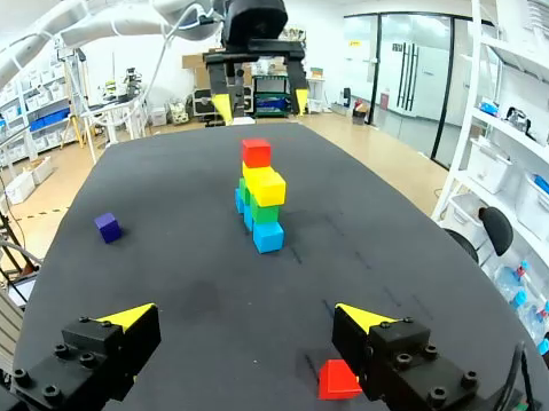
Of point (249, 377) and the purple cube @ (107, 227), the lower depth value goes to point (249, 377).
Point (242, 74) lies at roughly 231 cm from the camera.
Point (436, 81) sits 270 cm from the camera.
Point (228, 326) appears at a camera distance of 21 cm.
